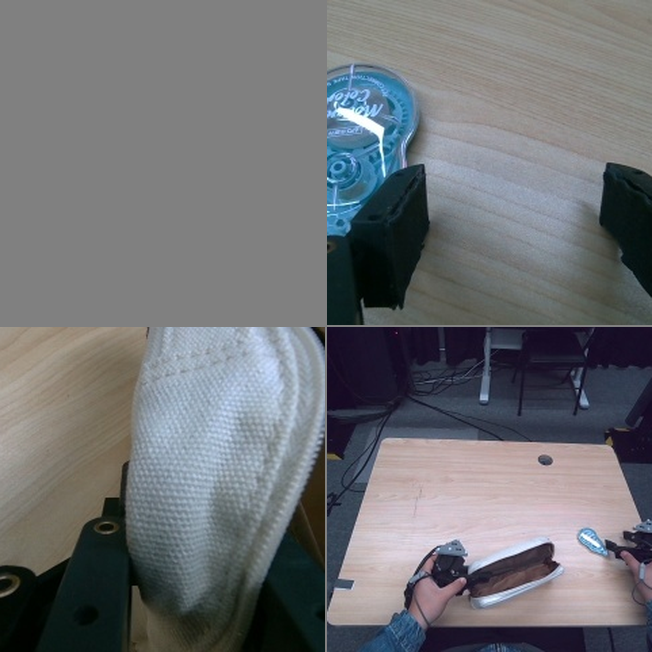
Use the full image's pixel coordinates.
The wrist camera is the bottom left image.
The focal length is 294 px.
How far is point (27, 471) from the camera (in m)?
0.145
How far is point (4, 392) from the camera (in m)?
0.164
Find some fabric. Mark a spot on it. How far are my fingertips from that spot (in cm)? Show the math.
Where the fingertips would meet: pixel (171, 506), depth ~ 11.2 cm
Fabric: pixel (217, 497), depth ~ 6.6 cm
Ahead = object depth - fingertip depth = 6.6 - 11.2 = -4.6 cm
Right of the fingertips ~ 0.6 cm
Down from the fingertips ~ -0.5 cm
Total distance = sqrt(ahead**2 + right**2 + down**2) = sqrt((-4.6)**2 + 0.6**2 + (-0.5)**2) = 4.7 cm
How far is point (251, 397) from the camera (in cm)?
6.6
